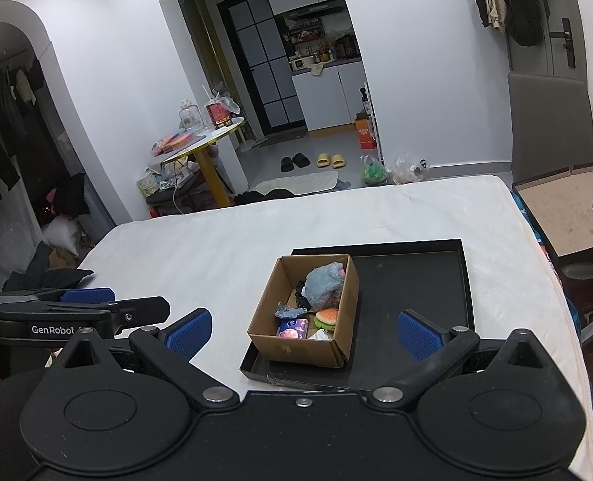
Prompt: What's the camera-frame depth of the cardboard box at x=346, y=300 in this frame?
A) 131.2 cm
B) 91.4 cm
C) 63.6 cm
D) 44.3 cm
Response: D

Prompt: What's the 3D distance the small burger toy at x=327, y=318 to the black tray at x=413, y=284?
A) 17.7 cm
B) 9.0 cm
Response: A

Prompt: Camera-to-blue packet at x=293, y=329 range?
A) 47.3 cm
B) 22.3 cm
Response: A

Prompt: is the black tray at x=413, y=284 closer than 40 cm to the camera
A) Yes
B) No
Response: B

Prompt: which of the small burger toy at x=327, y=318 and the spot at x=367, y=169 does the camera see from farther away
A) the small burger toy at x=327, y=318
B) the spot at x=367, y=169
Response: B

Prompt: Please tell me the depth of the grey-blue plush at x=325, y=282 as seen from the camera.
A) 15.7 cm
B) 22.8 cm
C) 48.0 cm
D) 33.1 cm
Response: C

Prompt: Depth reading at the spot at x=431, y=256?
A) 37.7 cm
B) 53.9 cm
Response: B

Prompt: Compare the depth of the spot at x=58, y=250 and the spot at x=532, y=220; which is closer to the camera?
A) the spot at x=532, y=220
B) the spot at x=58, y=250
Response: A

